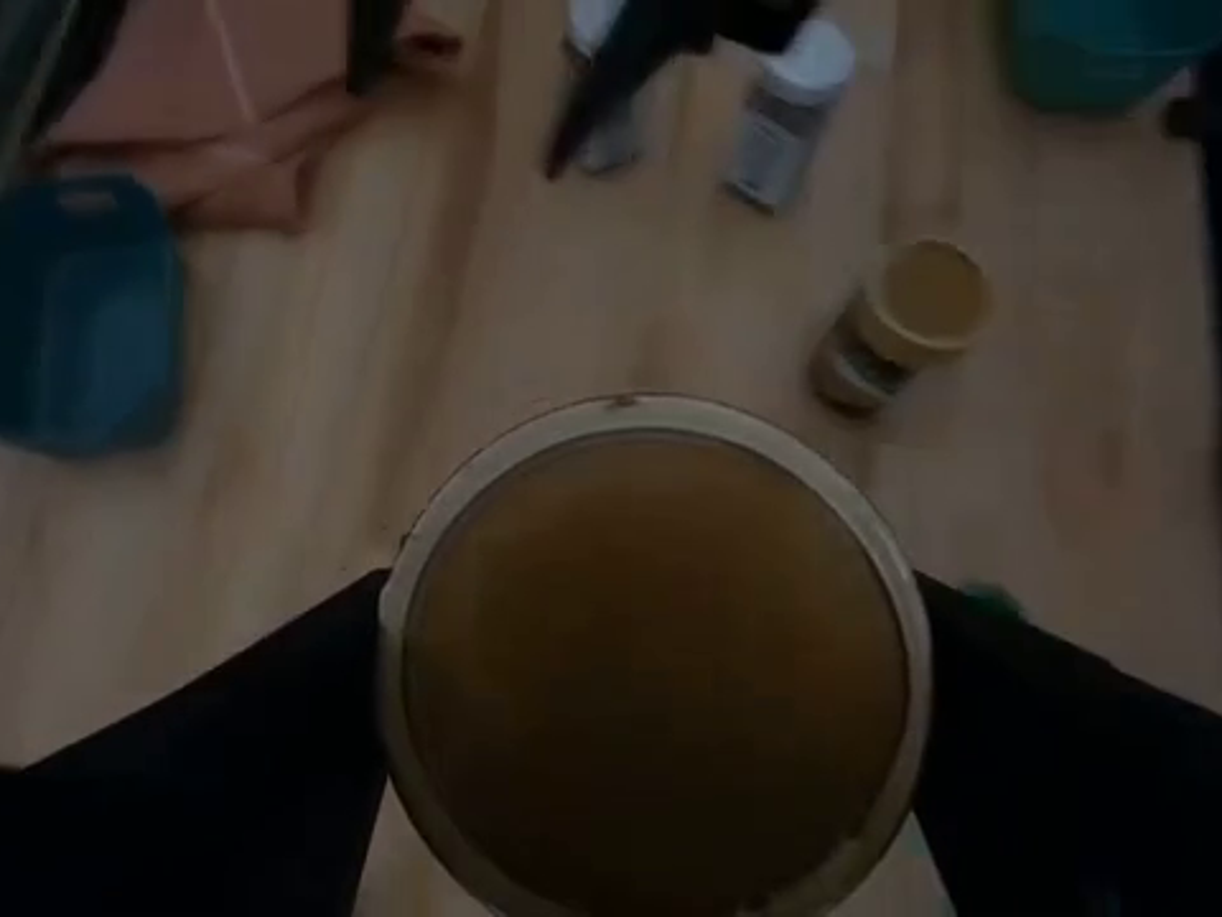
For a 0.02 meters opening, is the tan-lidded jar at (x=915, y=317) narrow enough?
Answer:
No
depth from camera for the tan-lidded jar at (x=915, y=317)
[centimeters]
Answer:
36.9 centimeters
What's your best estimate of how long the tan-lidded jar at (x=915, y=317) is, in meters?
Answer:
0.099 meters
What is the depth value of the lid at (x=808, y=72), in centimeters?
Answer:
41.0 centimeters
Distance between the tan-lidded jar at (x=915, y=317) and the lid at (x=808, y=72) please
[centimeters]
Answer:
14.1 centimeters
